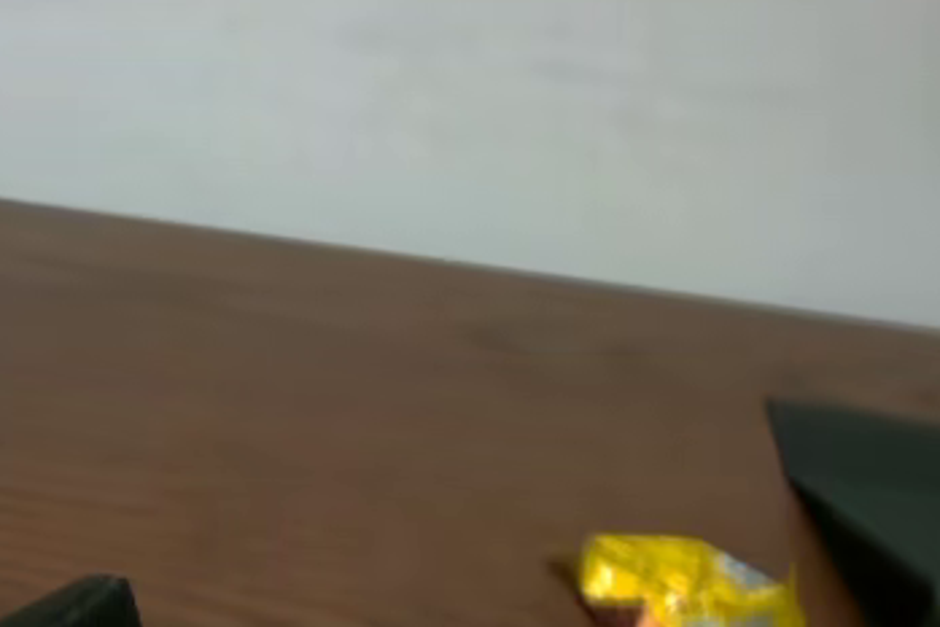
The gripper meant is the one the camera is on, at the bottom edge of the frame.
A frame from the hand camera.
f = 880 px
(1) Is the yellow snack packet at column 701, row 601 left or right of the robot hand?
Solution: right
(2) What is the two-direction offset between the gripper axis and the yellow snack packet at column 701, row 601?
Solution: 6.6 centimetres right, 18.4 centimetres down
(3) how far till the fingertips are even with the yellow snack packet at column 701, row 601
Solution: roughly 19.3 centimetres
